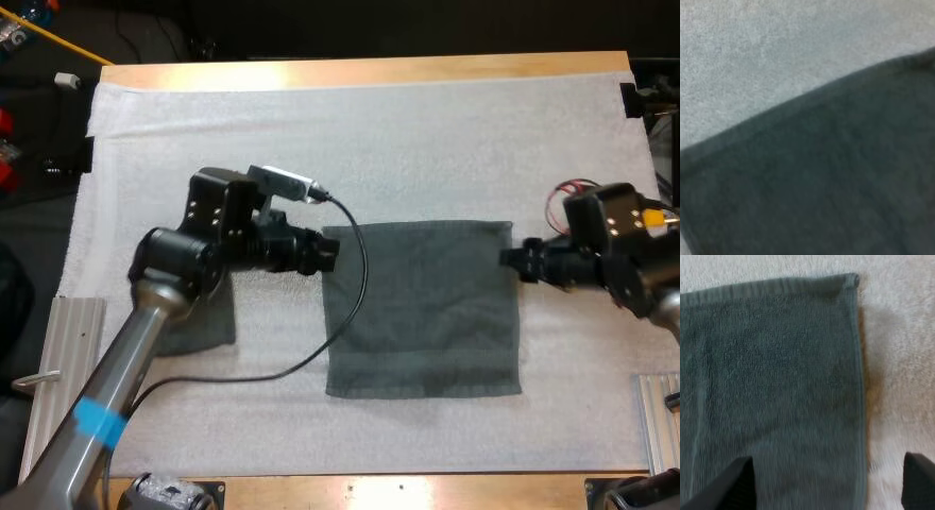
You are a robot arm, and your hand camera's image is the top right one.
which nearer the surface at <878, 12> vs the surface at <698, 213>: The surface at <698, 213>
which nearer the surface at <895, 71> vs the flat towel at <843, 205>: The flat towel at <843, 205>
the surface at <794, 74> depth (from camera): 0.384 metres
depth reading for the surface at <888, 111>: 0.400 metres
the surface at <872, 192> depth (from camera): 0.369 metres
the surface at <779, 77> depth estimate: 0.379 metres
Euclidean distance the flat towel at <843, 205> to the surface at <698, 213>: 0.121 metres
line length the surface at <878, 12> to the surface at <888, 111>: 0.111 metres
